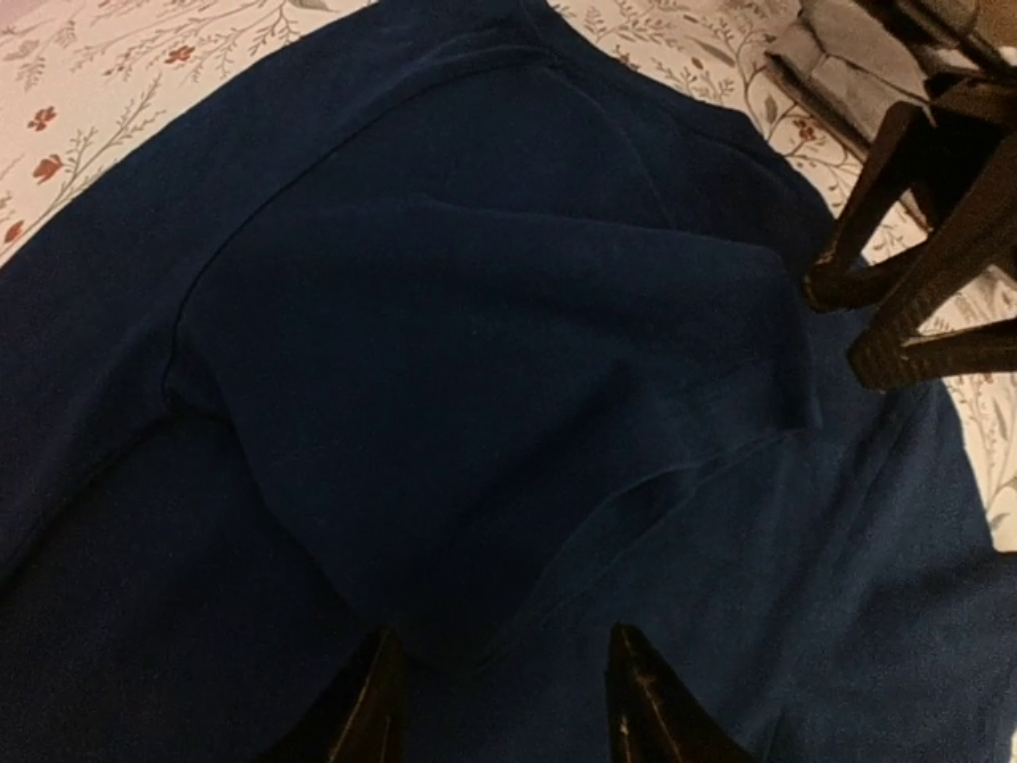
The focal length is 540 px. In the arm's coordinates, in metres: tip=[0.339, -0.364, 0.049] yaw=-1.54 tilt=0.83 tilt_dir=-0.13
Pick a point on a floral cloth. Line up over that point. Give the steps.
Floral cloth: at (97, 72)
Spot straight below the gripper: (480, 629)
Error right in the image ~ -0.192 m
Error up in the image ~ 0.218 m
Image right, in the arm's axes = (cos(yaw), sin(yaw)) = (cos(-1.54), sin(-1.54)) = (0.031, -1.000)
Image up, in the arm's axes = (-sin(yaw), cos(yaw)) = (1.000, 0.031)
Move = error right * image right + error up * image up = -0.192 * (0.031, -1.000) + 0.218 * (1.000, 0.031) = (0.212, 0.199) m
New position = tip + move = (0.339, -0.364) + (0.212, 0.199) = (0.551, -0.165) m
Length of the move = sqrt(0.212**2 + 0.199**2) = 0.291 m
Lined up before moving (within 0.02 m)? 0.291 >= 0.02, so no
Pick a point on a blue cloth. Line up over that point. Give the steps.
Blue cloth: at (429, 340)
Spot straight below the gripper: (480, 629)
Error right in the image ~ -0.016 m
Error up in the image ~ 0.078 m
Image right, in the arm's axes = (cos(yaw), sin(yaw)) = (cos(-1.54), sin(-1.54)) = (0.031, -1.000)
Image up, in the arm's axes = (-sin(yaw), cos(yaw)) = (1.000, 0.031)
Move = error right * image right + error up * image up = -0.016 * (0.031, -1.000) + 0.078 * (1.000, 0.031) = (0.078, 0.018) m
New position = tip + move = (0.339, -0.364) + (0.078, 0.018) = (0.417, -0.346) m
Length of the move = sqrt(0.078**2 + 0.018**2) = 0.080 m
Lined up before moving (within 0.02 m)? 0.080 >= 0.02, so no
